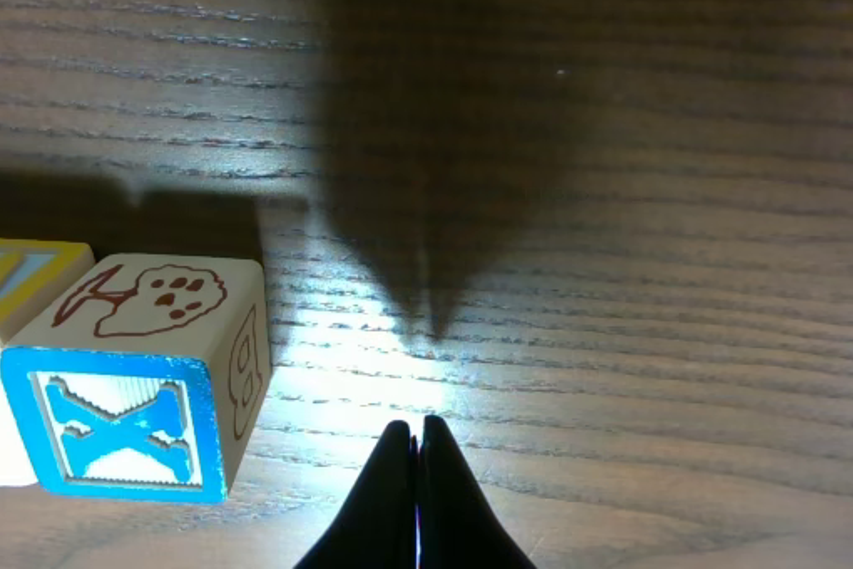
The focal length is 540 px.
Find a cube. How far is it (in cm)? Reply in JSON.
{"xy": [137, 362], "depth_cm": 7.5}
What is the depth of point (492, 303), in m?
0.104
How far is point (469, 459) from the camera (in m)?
0.122
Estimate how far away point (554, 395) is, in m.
0.113
